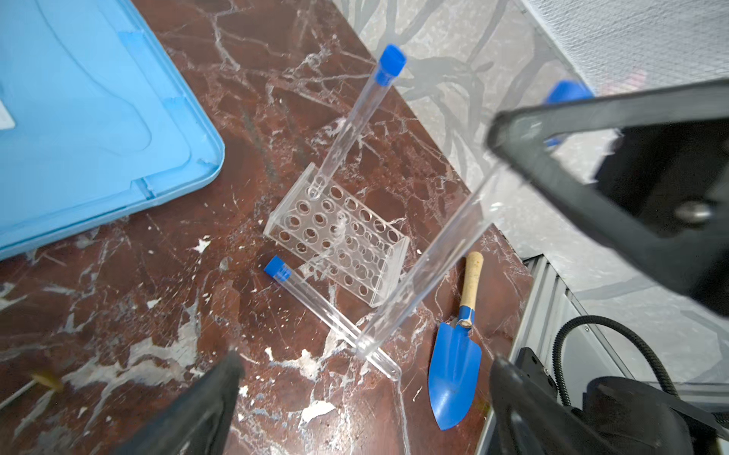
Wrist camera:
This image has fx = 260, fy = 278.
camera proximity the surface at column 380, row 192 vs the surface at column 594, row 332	the surface at column 380, row 192
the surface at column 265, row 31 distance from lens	358 mm
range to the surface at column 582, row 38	352 mm
